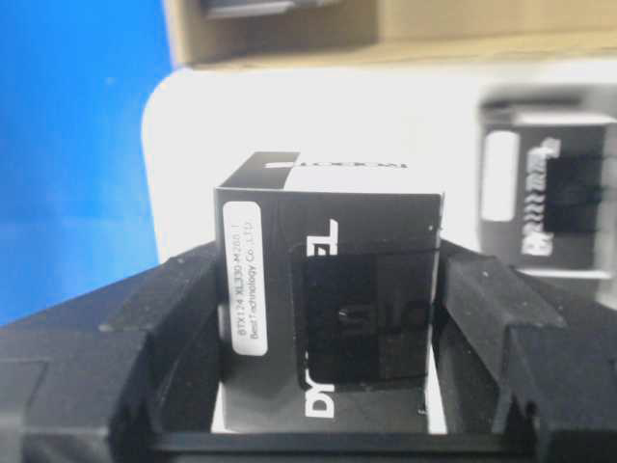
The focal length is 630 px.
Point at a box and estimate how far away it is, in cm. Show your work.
Position in the image: (329, 245)
Edges: (221, 292), (433, 292)
Size in pixels = 433 − 221 = 212 px
Physical size ≈ 4.5 cm
Depth = focal length × physical size / size in pixels = 630 × 4.5 / 212 = 13.4 cm
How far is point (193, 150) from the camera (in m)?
0.297
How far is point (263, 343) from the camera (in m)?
0.139
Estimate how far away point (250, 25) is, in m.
0.285
